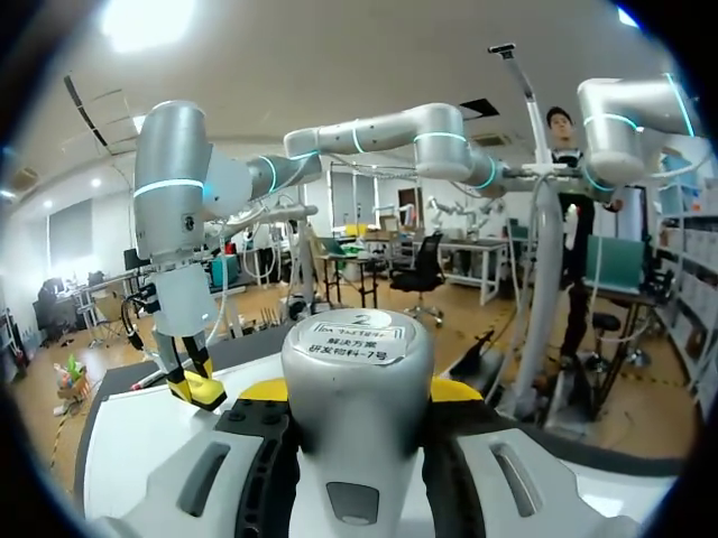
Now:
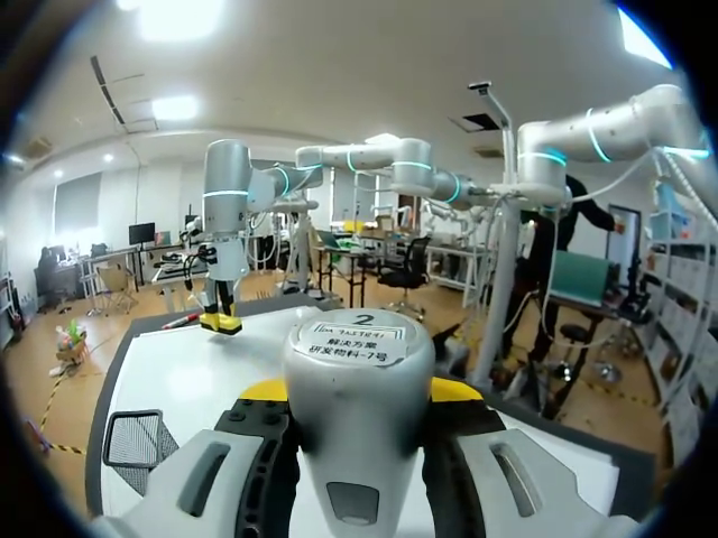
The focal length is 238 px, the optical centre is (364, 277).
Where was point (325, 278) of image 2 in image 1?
[333, 288]
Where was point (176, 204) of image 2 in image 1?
hidden
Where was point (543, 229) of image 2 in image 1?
[583, 213]
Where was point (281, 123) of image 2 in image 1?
[270, 129]
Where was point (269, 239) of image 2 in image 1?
[269, 251]
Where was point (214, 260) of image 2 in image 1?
[156, 305]
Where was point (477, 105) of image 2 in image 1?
[474, 91]
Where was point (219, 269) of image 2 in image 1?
[166, 318]
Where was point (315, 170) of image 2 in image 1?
[311, 159]
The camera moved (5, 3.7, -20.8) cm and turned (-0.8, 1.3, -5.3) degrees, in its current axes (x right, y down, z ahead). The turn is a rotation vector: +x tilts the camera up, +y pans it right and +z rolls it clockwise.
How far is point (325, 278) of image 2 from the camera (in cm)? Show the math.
In image 1: (333, 288)
Lens distortion: small
With the camera's turn undone = (333, 288) rotated by (0.8, -1.3, 5.3) degrees = (327, 282)
Disparity in y = 282 - 278 = 4 px, too small to triangulate
Depth: about 349.5 cm
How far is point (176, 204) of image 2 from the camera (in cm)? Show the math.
In image 1: hidden, so can't triangulate
Depth: about 351.9 cm
